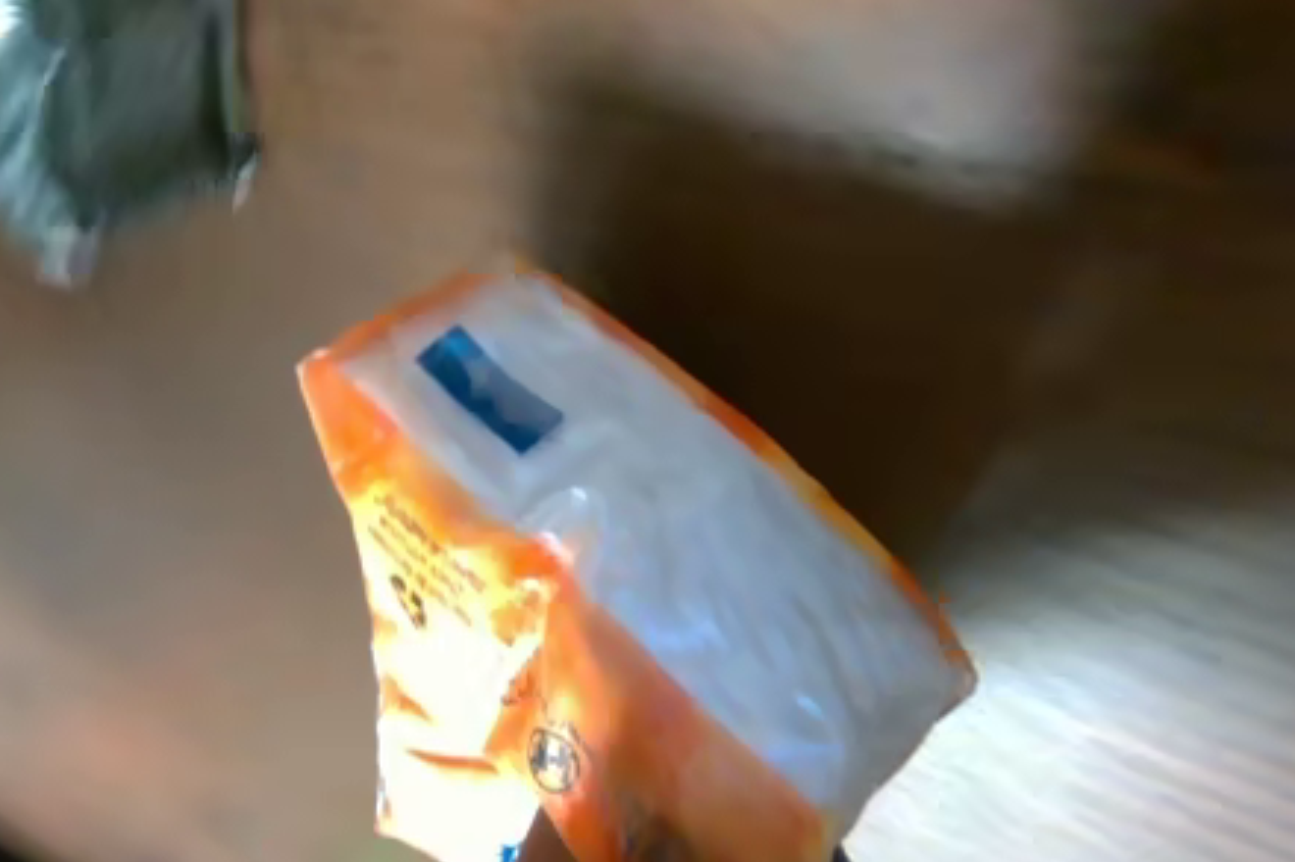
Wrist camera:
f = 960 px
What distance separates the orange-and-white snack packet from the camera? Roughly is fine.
~7 cm
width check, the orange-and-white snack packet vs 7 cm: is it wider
No
